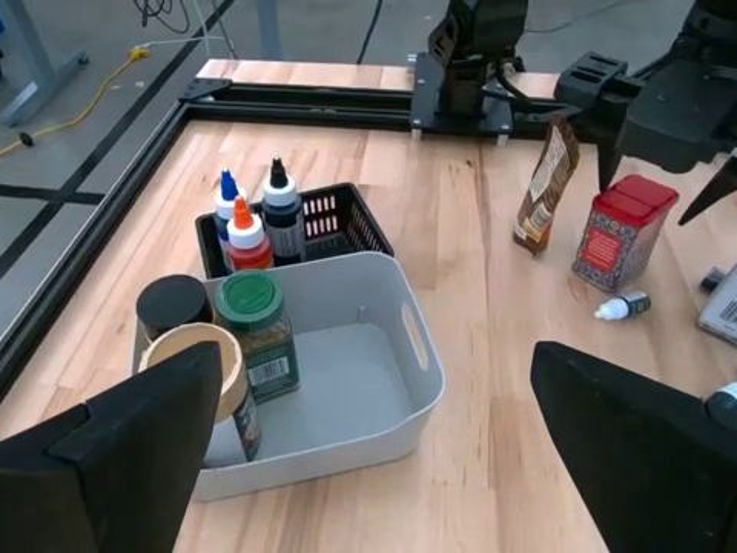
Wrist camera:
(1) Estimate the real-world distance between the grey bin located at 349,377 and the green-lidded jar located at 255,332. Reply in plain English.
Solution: Between the grey bin located at 349,377 and the green-lidded jar located at 255,332, the distance is 11.3 cm.
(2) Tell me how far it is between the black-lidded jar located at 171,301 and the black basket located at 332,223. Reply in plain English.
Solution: The distance from the black-lidded jar located at 171,301 to the black basket located at 332,223 is 22.9 cm.
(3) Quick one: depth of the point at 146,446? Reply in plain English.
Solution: From the lens, the point at 146,446 is about 7.2 cm away.
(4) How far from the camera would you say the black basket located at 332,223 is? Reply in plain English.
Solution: The distance between the lens and the black basket located at 332,223 is 50.1 cm.
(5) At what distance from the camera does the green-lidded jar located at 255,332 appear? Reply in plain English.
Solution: Seen from the camera, the green-lidded jar located at 255,332 lies at a depth of 31.3 cm.
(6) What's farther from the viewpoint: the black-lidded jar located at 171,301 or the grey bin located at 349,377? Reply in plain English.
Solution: Of the black-lidded jar located at 171,301 and the grey bin located at 349,377, the more distant from the viewpoint is the grey bin.
